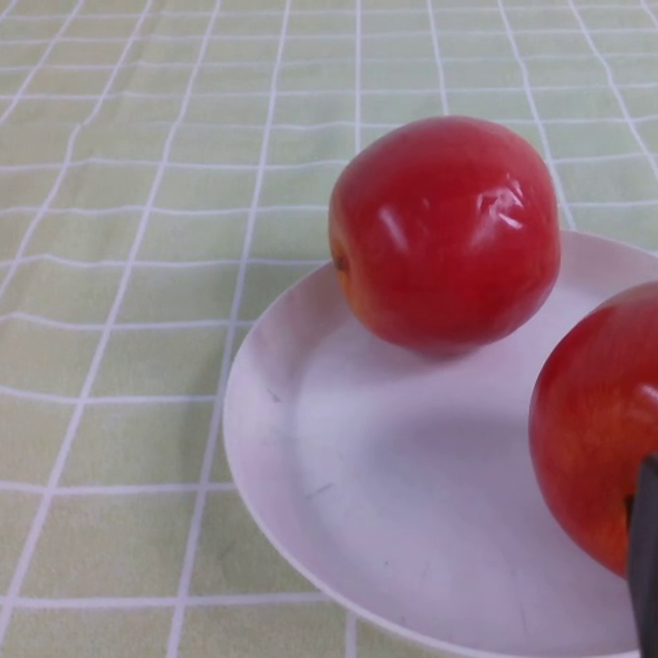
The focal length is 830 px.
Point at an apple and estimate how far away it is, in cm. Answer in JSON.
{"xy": [444, 218], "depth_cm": 24.5}
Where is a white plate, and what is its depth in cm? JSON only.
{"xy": [380, 462], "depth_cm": 27.0}
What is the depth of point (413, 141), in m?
0.259
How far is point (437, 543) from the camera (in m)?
0.247
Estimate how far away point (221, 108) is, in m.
0.461
